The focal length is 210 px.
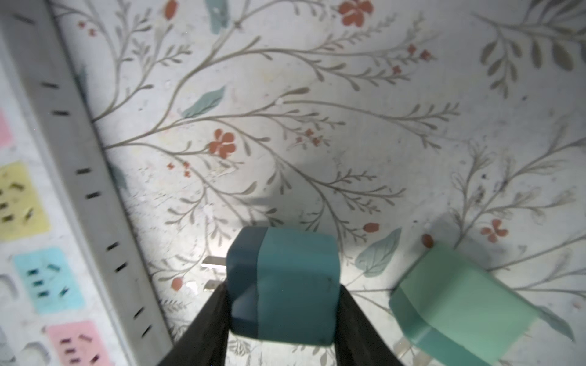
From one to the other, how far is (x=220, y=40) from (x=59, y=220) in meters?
0.12

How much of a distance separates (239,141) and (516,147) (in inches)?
5.47

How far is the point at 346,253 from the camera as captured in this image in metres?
0.12

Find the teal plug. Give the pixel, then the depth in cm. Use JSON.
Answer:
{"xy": [286, 285], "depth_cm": 7.9}

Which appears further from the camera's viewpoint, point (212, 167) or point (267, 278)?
point (212, 167)

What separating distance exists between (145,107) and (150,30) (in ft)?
0.12

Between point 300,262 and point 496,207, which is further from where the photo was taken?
point 496,207

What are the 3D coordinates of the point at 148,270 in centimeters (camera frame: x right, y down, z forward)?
(-8.9, 5.8, 13.8)

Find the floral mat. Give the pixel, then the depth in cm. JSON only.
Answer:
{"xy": [316, 95], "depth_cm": 10.6}

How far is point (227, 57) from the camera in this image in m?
0.11

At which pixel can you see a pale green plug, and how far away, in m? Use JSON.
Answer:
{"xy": [460, 304], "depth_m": 0.091}

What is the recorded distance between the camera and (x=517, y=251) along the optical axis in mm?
109

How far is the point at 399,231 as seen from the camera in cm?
11.4

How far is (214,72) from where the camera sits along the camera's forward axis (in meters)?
0.11

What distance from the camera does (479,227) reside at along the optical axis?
10.9cm

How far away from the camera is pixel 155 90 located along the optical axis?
114 mm

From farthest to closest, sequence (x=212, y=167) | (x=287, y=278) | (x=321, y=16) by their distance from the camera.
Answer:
(x=212, y=167)
(x=321, y=16)
(x=287, y=278)

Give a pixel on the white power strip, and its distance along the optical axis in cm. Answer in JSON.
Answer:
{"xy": [80, 177], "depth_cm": 10.9}

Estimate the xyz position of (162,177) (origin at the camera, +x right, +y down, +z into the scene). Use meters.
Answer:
(-0.072, -0.001, 0.124)

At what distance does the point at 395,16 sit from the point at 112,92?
0.15m

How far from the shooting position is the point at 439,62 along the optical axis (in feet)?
0.32
